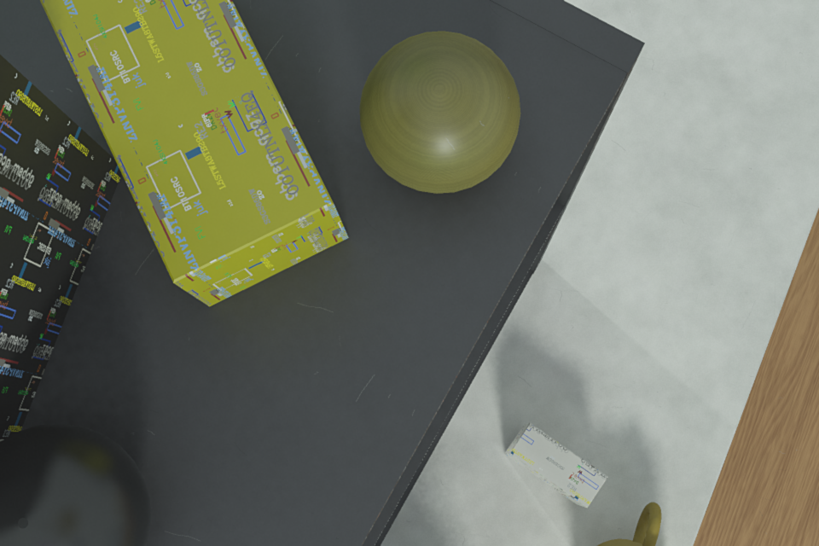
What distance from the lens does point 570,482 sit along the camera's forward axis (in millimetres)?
1007

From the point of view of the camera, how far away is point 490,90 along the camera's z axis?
1.572ft

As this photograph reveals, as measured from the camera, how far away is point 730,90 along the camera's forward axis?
1.141 metres

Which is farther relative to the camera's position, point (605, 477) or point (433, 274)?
point (605, 477)

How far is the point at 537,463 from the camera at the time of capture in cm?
101.0

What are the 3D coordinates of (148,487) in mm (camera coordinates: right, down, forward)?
(-111, 91, 519)

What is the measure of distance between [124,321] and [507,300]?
1.117 feet

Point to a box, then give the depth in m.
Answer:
[555,465], 1.010 m

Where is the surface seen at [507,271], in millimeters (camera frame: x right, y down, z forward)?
(42, -1, 528)

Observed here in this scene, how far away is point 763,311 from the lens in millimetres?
1109

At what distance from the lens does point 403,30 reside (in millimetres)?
546

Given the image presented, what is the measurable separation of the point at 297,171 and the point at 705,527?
161.5 cm

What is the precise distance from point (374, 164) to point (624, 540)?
2.058 ft

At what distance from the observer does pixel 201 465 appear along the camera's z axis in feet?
1.704

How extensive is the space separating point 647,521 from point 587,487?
0.275ft

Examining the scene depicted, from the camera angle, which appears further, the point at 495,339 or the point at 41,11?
the point at 495,339

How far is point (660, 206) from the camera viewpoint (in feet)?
3.695

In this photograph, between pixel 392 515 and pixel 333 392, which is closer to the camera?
pixel 333 392
